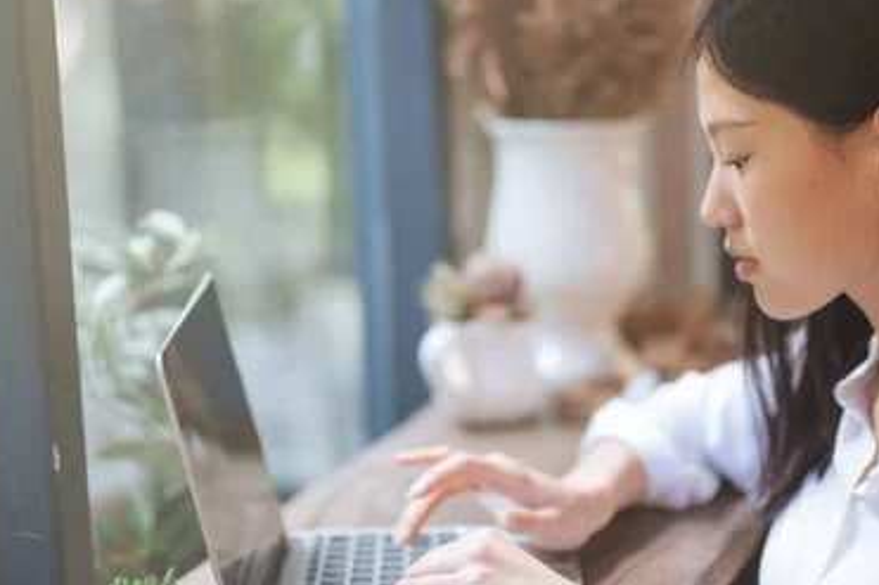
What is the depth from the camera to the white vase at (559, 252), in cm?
225.4
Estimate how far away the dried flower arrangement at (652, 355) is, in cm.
229.3
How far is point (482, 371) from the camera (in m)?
2.086
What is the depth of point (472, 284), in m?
2.082
